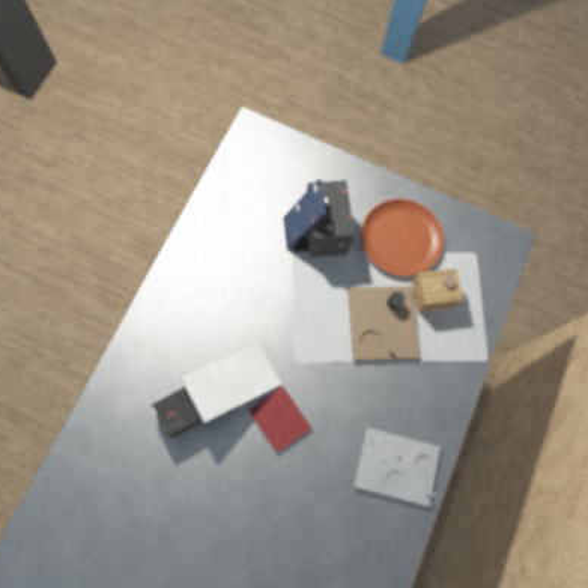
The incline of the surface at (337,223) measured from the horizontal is 0 degrees.
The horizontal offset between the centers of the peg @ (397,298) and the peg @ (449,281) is 4.1in.
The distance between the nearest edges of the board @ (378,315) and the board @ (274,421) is 5.7in.
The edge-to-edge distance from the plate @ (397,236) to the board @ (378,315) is 0.9in.
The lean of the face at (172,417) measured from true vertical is 90 degrees.
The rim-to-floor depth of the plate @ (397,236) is 0.5in.
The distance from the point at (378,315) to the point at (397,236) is 7.3in.
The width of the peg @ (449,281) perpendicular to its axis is 0.9in.
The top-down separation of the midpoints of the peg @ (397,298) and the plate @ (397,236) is 5.9in.
